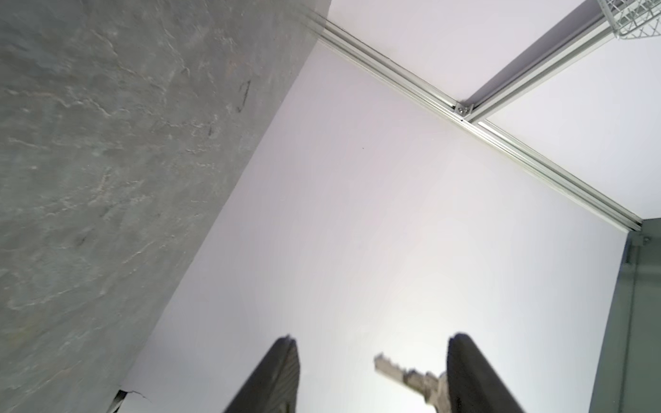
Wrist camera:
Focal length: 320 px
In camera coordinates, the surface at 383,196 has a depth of 694 millimetres.
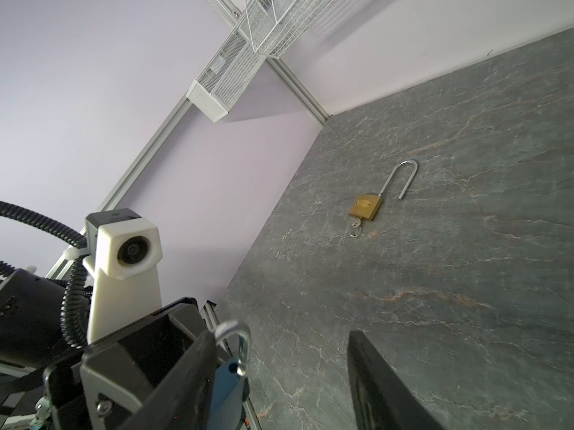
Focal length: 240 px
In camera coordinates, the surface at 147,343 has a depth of 172 millimetres.
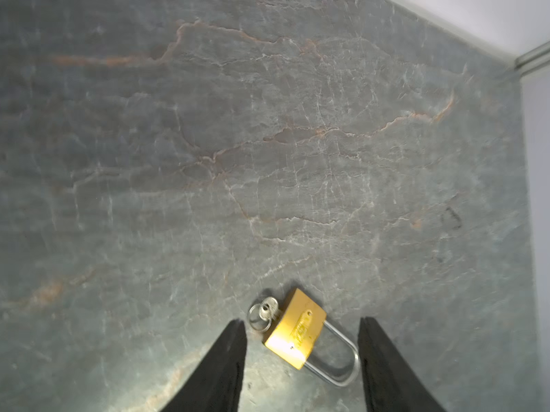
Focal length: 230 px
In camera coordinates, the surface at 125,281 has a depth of 203 millimetres.
